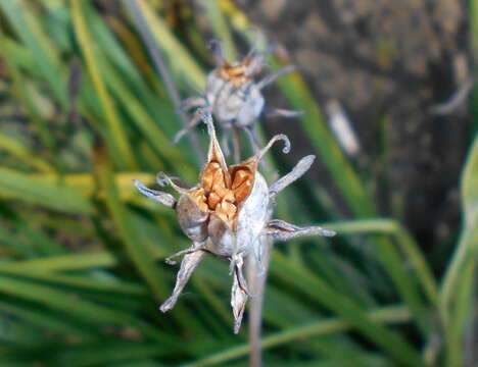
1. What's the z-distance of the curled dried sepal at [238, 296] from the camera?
10.0cm
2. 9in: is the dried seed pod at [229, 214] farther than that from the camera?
no
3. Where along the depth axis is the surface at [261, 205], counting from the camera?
10.3cm
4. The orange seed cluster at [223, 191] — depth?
10.3cm
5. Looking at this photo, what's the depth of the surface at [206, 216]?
10.1cm
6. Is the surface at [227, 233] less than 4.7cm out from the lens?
no
